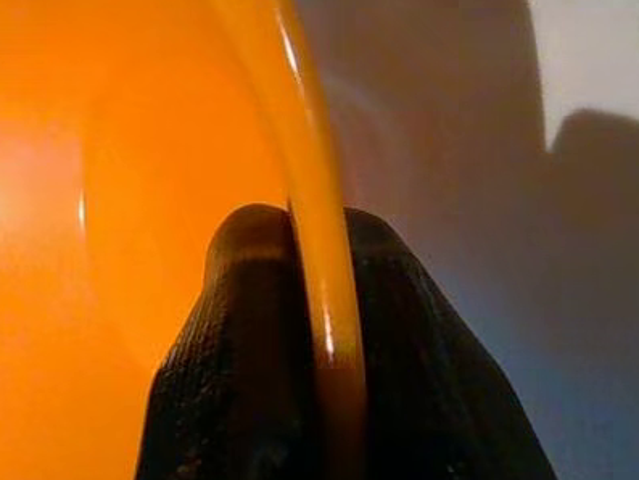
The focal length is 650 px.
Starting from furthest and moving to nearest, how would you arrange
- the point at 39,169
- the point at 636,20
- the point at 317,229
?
the point at 39,169 → the point at 636,20 → the point at 317,229

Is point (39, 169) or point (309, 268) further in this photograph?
point (39, 169)

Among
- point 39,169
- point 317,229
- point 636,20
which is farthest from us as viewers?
point 39,169

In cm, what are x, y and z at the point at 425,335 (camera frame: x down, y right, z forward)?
(0.9, 1.0, 6.6)

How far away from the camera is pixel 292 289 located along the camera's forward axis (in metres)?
0.070

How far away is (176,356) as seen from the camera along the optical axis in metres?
0.067

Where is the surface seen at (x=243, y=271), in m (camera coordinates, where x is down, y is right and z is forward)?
(0.003, -0.008, 0.071)

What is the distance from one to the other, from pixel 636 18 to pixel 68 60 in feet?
0.456

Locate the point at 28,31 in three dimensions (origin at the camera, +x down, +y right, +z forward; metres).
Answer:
(-0.058, -0.082, 0.171)

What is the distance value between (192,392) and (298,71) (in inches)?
1.27

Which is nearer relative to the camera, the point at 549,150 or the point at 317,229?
the point at 317,229

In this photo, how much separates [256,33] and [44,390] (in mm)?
172

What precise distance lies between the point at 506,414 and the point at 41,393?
0.174m

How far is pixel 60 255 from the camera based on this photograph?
0.651ft

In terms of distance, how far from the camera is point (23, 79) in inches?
7.12

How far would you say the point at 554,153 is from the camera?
12.6 centimetres

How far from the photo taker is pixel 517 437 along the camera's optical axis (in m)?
0.064

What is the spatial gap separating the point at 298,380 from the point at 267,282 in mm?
12

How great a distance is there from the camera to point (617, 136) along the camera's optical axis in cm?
12.0

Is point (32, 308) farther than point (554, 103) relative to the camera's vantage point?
Yes

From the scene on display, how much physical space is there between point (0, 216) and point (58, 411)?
6.4 centimetres

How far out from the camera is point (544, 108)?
0.128m

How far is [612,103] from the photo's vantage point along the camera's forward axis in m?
0.121
